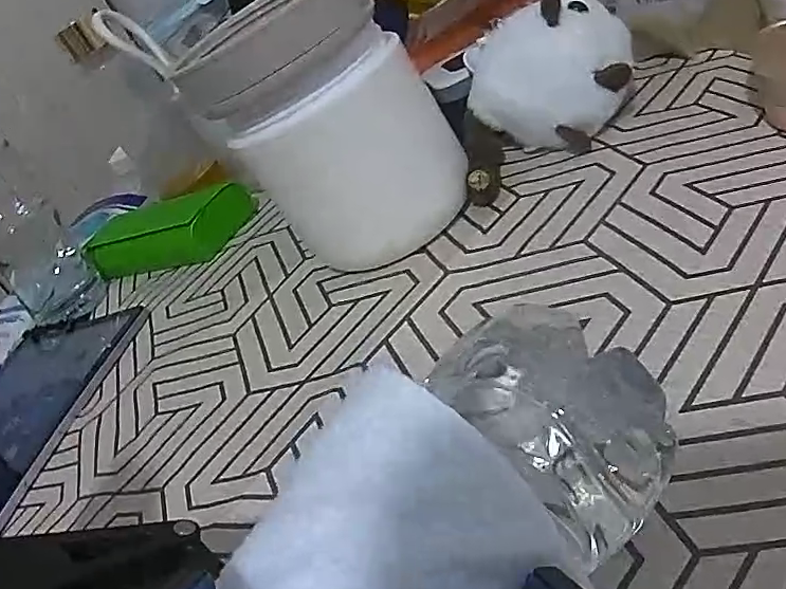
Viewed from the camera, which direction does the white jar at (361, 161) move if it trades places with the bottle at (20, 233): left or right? Left
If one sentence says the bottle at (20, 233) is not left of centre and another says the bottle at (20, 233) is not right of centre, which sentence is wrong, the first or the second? The first
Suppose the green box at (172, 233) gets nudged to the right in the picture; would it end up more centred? Yes
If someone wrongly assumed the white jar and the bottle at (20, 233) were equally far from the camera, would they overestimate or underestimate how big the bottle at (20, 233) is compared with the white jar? Underestimate
